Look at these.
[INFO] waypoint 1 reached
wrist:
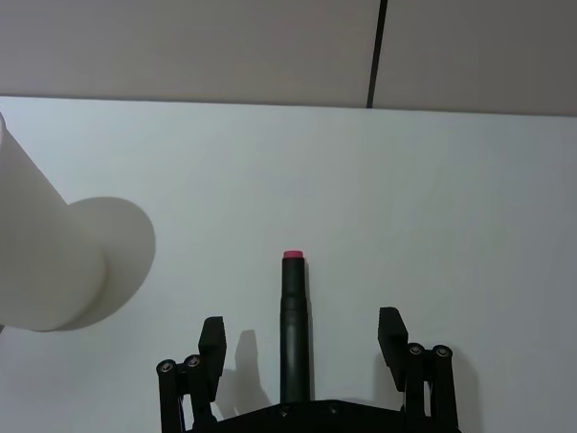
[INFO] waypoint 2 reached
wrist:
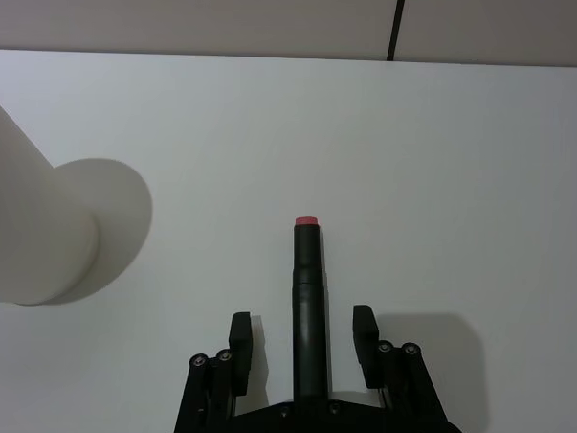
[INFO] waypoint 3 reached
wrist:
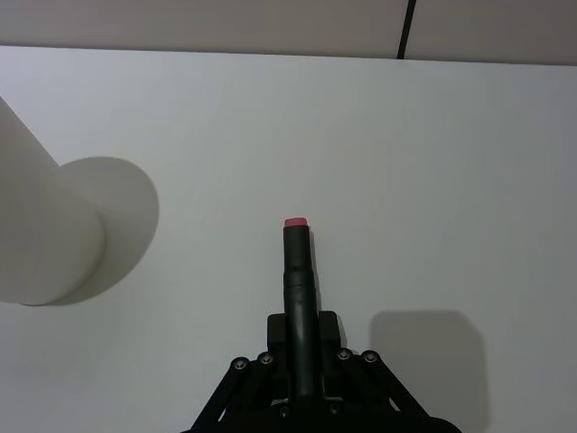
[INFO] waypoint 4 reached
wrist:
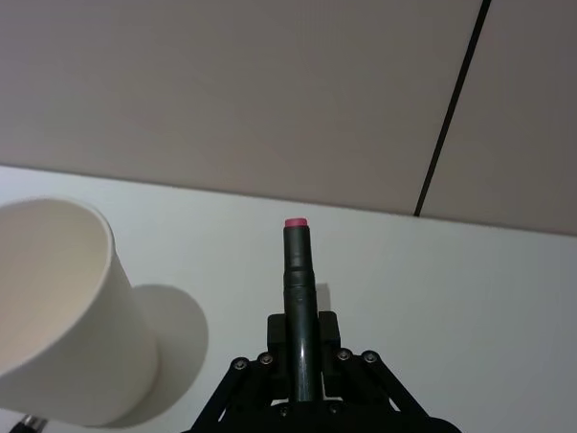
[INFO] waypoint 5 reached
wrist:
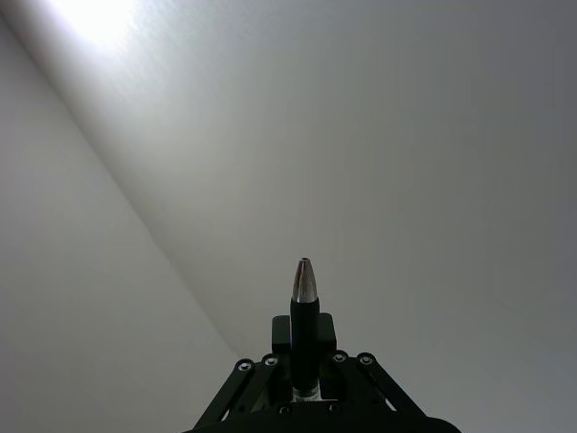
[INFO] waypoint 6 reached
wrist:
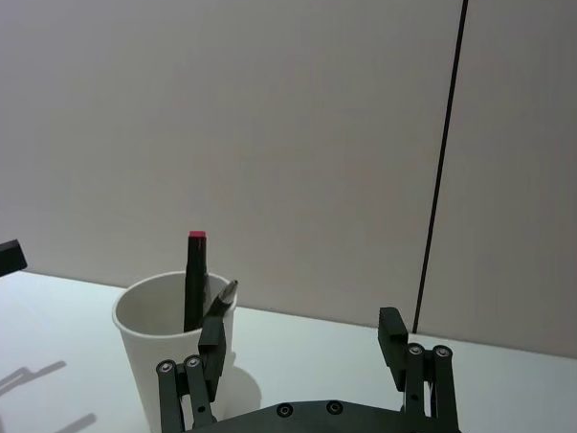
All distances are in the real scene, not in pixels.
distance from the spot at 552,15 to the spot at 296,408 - 33 cm
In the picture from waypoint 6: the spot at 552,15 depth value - 28 cm
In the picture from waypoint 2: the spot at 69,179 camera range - 23 cm
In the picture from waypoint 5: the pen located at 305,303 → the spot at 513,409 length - 39 cm
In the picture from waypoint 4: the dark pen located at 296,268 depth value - 16 cm
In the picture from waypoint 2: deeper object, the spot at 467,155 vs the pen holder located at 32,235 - the spot at 467,155
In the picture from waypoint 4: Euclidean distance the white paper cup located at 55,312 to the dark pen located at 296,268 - 15 cm
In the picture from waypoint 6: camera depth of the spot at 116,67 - 39 cm
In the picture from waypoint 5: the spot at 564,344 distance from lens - 33 cm
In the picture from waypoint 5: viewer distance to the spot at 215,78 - 49 cm
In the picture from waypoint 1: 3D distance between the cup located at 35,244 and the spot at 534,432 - 25 cm
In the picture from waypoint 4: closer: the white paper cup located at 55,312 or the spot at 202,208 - the white paper cup located at 55,312
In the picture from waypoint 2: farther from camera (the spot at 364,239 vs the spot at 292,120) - the spot at 292,120
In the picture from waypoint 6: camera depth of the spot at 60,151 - 45 cm
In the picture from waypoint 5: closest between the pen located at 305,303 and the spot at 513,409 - the pen located at 305,303
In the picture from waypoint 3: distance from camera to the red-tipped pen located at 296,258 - 16 cm
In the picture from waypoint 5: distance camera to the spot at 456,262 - 36 cm
